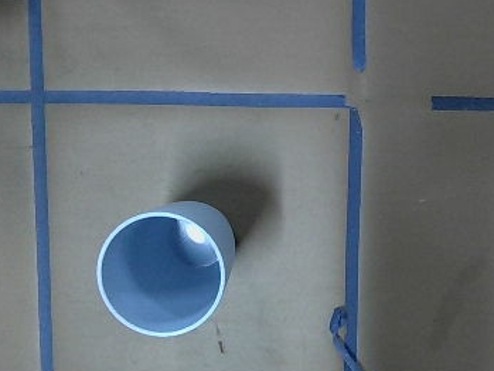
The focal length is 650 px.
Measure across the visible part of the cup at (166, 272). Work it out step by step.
True size ≈ 8.2 cm
Edges: (166, 206), (166, 336)
Size in the image = 336 − 206 = 130 px
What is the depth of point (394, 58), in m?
0.49
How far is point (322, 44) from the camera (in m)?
0.49
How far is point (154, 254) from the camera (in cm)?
48.7
